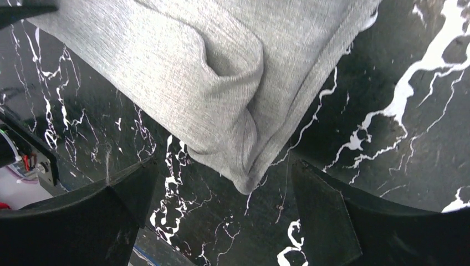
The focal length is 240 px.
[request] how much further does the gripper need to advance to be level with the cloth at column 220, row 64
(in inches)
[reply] Approx. 2.2 inches.
